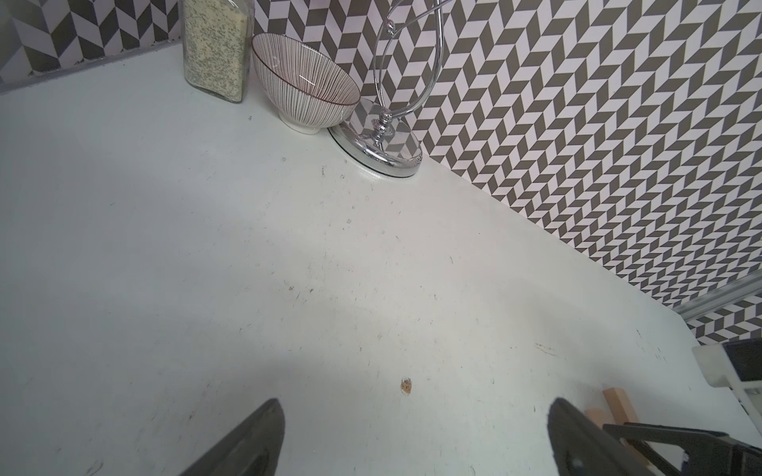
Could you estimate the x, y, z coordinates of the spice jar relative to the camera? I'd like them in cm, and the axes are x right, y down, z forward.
(-17.3, -20.0, 24.1)
